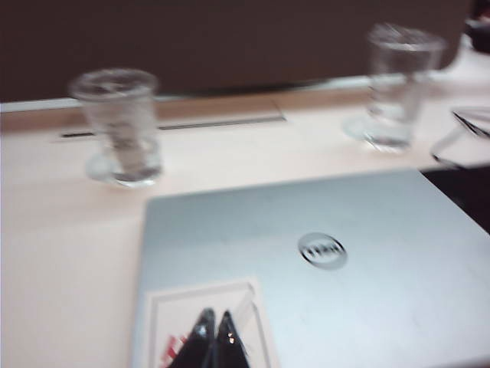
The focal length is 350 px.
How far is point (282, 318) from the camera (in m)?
0.261
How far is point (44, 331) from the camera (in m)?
0.274
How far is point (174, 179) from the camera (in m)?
0.458
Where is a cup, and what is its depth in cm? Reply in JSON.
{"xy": [115, 96], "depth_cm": 37.3}
